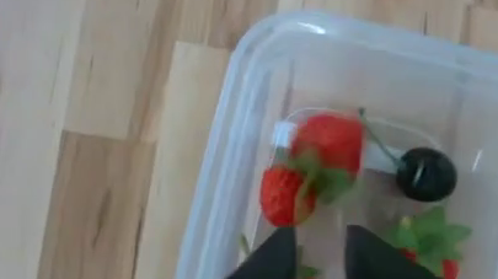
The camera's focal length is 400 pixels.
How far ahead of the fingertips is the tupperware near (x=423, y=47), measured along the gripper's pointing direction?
0.049 meters
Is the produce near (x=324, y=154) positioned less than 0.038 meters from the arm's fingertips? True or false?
False
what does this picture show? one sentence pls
A close view from above of strawberries and a dark cherry in a clear plastic bin on a wood surface, with gripper tips at the bottom.
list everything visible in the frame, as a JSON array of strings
["clear plastic container", "strawberries with green leaves", "dark cherry with stem", "wooden surface", "dark gripper fingertips"]
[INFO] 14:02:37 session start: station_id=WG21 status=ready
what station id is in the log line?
WG21
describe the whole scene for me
A clear plastic container sits on a light wood surface with visible plank joints. Inside are red strawberries with green leaves and a dark, shiny cherry with a stem. Two dark, blurry gripper tips poke in at the bottom edge.
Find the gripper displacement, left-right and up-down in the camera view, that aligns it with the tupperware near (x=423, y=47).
Right 0.036 meters; up 0.051 meters
